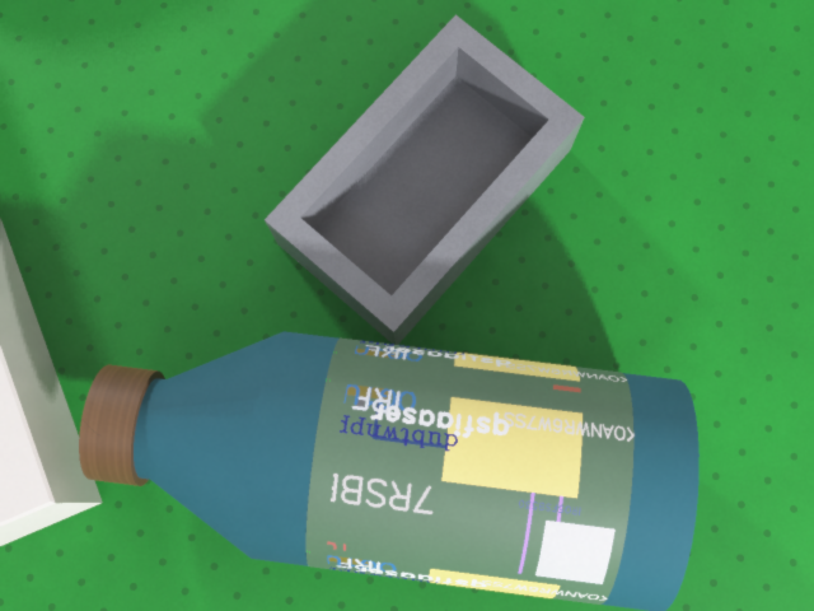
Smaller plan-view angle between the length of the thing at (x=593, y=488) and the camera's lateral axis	7 deg
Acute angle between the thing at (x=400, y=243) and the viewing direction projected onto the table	45 deg
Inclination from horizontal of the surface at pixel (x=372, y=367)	44 deg
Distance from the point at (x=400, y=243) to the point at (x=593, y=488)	98 mm
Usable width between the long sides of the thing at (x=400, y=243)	33 mm
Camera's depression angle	79 deg
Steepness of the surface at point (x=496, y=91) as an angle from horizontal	90 deg
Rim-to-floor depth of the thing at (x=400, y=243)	19 mm
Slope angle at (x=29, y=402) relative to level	90 deg
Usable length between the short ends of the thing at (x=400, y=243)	67 mm
